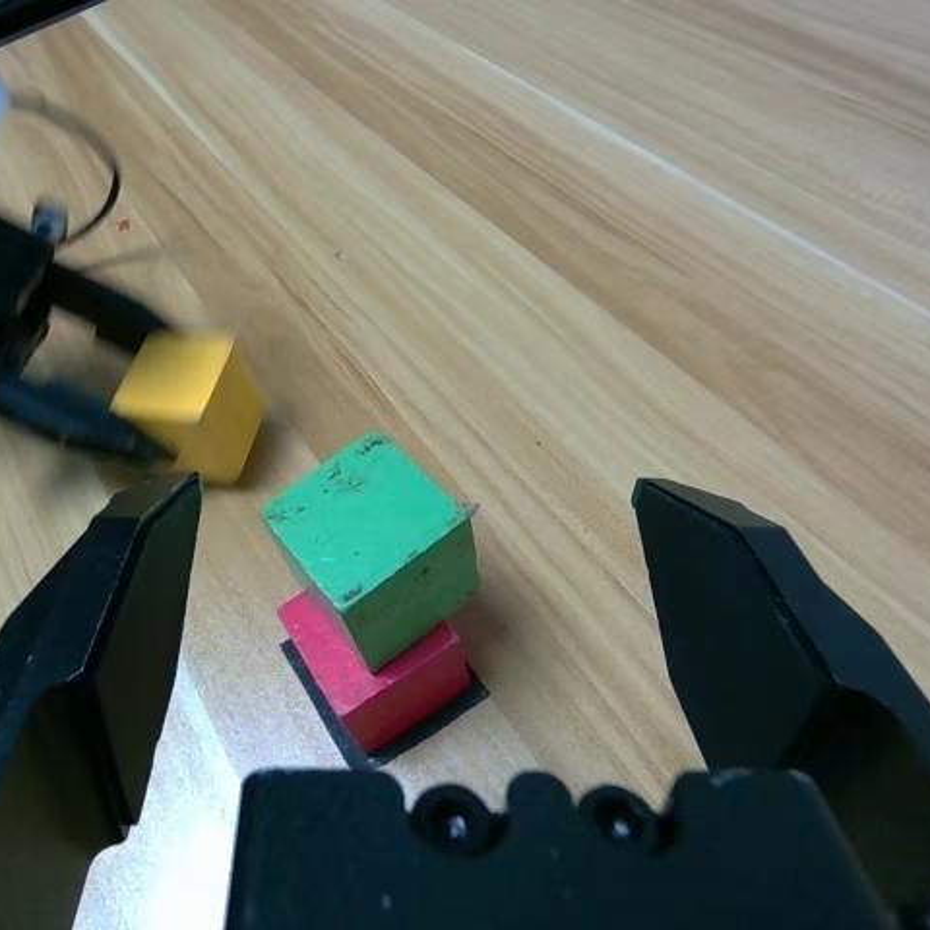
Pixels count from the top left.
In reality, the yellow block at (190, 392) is 2.2 inches wide.
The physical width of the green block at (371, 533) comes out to 1.6 inches.
